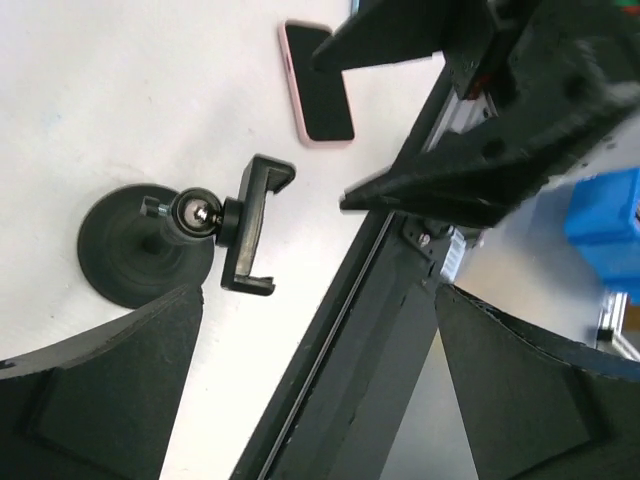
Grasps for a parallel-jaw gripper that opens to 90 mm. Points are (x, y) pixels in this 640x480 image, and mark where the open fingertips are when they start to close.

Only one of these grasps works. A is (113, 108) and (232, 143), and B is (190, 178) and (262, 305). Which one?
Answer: B

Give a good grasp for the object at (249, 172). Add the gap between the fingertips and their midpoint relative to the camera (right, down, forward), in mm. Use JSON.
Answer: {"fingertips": [[174, 175], [269, 304]], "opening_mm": 90, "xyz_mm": [-56, -2, 223]}

